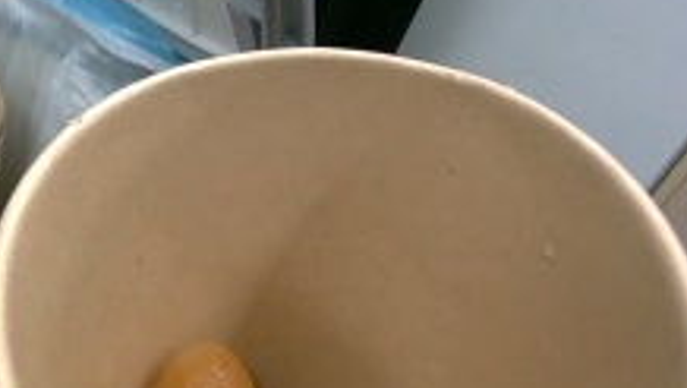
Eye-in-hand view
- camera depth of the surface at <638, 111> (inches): 56.8
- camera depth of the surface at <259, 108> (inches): 3.9
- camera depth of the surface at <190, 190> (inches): 4.0
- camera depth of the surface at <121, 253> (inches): 3.6
